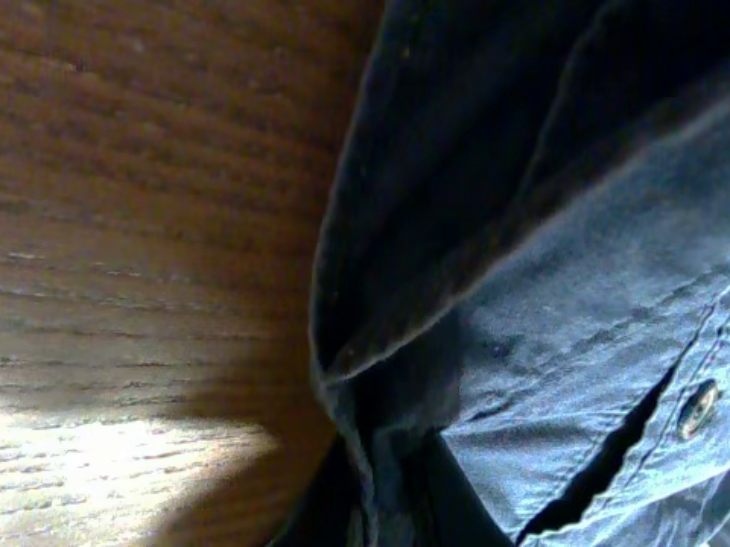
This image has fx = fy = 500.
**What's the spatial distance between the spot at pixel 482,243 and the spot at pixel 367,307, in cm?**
2.1 cm.

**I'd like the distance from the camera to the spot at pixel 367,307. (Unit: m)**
0.077 m.

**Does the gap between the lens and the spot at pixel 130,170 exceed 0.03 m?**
Yes.

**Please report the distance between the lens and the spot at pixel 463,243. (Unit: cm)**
7.8 cm.

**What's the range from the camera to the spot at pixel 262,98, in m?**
0.052 m.

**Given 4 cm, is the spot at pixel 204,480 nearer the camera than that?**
No.

